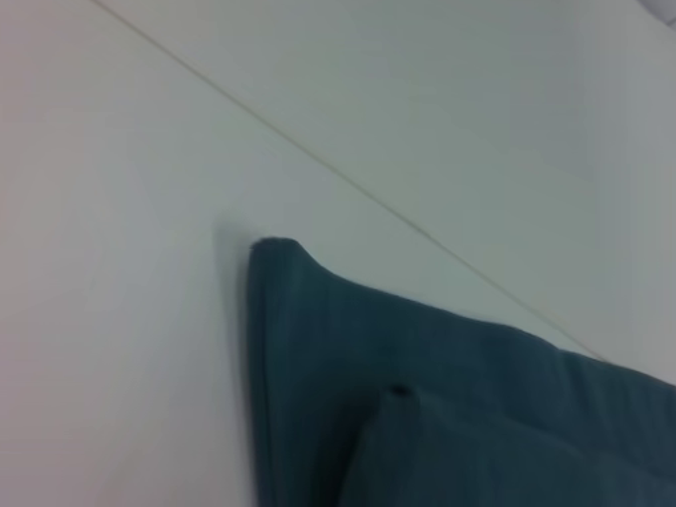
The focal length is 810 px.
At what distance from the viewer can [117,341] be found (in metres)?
0.213

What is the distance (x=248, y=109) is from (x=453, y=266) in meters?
0.109

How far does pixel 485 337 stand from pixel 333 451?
10.8cm

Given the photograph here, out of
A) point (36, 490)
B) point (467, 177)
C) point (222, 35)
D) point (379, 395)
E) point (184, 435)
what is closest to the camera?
point (36, 490)

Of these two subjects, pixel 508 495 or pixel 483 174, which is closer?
pixel 508 495

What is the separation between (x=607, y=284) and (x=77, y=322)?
31.2 cm

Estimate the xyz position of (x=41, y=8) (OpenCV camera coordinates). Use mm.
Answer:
(-94, -78, 256)

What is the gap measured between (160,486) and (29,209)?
0.080m

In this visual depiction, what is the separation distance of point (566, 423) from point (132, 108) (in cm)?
21.0

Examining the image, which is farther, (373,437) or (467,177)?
(467,177)

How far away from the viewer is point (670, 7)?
2.845ft

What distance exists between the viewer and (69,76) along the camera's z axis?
249mm

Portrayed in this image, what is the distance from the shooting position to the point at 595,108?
1.896 feet

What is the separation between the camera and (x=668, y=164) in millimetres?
627

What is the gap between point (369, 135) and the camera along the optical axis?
35.2cm

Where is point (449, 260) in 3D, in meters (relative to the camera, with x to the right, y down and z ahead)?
(0.047, 0.003, 0.344)

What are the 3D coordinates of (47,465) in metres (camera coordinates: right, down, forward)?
(-0.065, 0.047, 0.184)

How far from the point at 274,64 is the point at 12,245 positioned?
155mm

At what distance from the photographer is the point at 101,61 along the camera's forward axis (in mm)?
262

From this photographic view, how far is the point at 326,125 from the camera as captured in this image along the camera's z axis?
1.091ft

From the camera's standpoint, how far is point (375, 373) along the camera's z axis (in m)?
0.271

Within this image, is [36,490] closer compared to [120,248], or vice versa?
[36,490]

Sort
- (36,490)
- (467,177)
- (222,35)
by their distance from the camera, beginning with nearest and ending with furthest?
(36,490) → (222,35) → (467,177)
